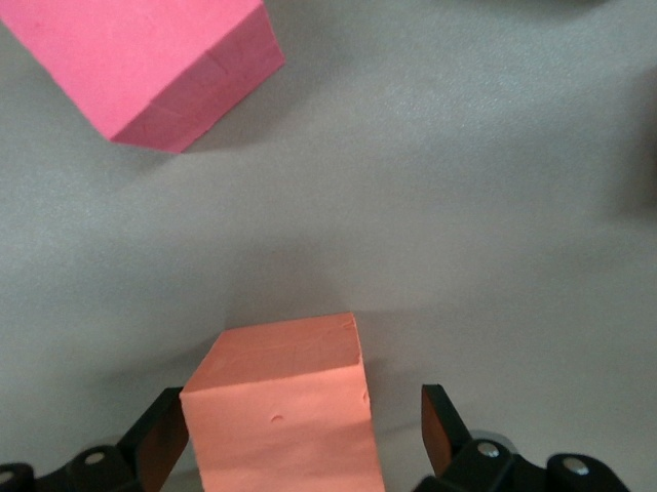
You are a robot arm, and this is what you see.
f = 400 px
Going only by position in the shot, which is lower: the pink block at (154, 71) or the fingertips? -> The fingertips.
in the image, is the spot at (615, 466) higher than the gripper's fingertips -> No.
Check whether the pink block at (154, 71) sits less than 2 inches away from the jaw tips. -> No.
